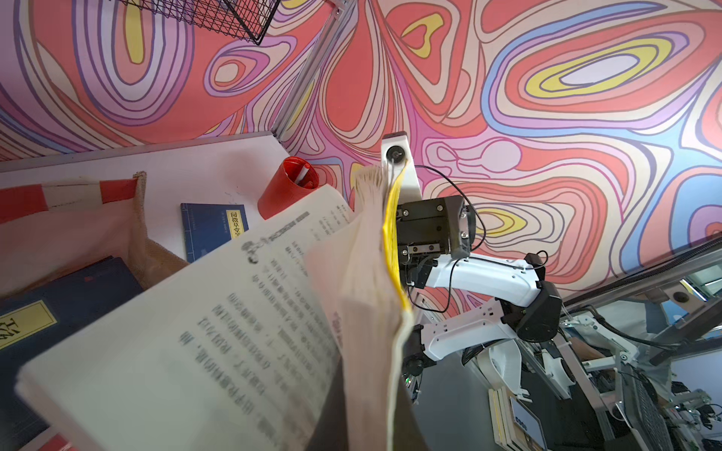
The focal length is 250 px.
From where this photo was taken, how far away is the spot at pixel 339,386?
0.075 metres
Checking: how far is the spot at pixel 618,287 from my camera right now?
0.643 metres
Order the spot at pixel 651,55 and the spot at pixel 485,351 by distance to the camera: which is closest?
the spot at pixel 651,55
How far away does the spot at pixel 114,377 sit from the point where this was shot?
0.079 metres
